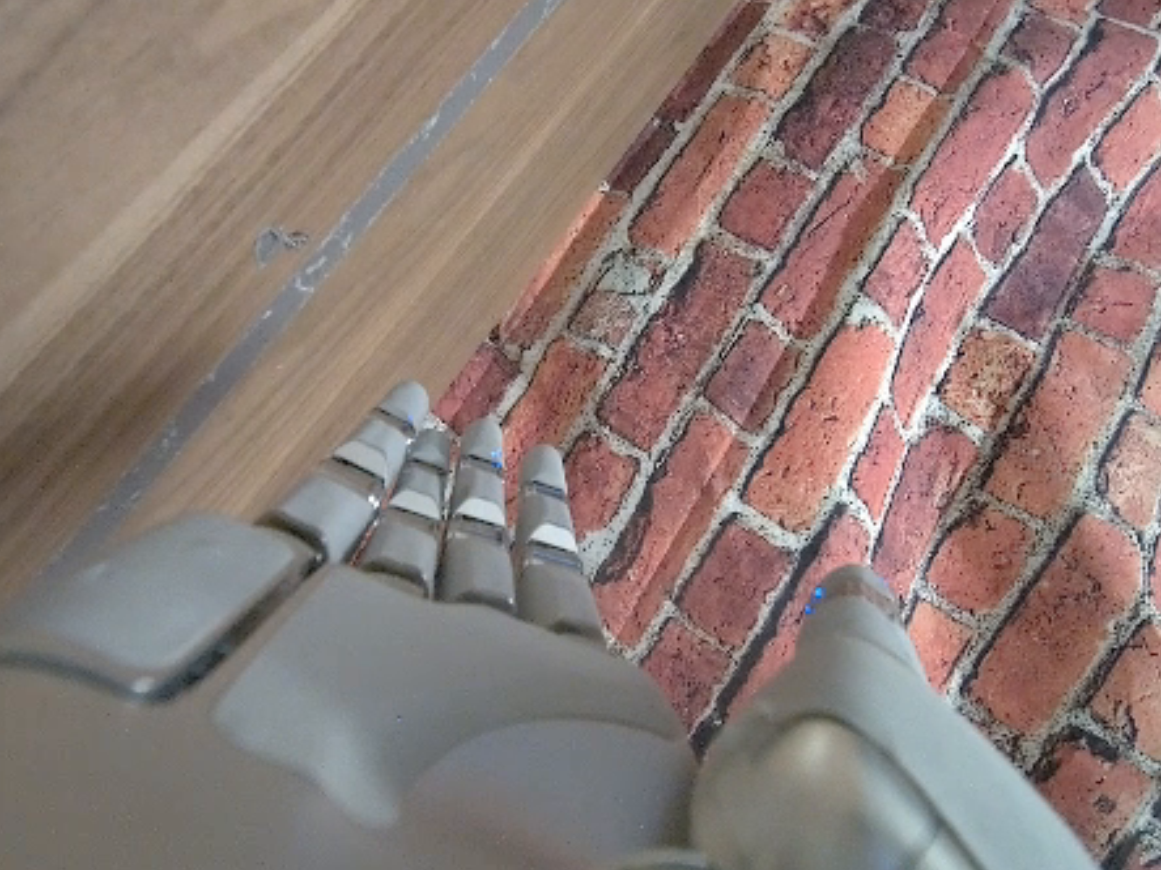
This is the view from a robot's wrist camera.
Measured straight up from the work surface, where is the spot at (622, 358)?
roughly 110 millimetres
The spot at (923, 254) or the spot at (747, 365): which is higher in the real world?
the spot at (923, 254)
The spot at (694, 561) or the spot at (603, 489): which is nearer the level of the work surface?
the spot at (603, 489)
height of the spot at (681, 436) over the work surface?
roughly 188 millimetres
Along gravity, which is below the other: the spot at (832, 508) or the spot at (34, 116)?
the spot at (34, 116)
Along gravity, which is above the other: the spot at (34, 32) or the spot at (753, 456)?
the spot at (753, 456)
